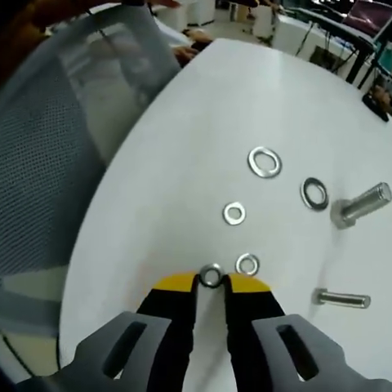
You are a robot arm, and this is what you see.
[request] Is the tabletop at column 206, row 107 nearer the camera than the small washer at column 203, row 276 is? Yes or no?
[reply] No
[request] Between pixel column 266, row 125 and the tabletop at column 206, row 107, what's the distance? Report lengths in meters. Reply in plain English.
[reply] In the real scene, pixel column 266, row 125 and the tabletop at column 206, row 107 are separated by 0.07 meters, point to point.
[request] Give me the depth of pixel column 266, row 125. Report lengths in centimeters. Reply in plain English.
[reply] Pixel column 266, row 125 lies at roughly 18 centimeters from the camera.
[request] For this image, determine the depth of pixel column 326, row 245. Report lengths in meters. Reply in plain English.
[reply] In camera coordinates, pixel column 326, row 245 has a depth of 0.12 meters.
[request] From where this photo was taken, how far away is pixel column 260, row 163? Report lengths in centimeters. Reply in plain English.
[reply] The camera sees pixel column 260, row 163 at a depth of 16 centimeters.
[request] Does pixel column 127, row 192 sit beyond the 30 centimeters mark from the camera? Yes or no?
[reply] No
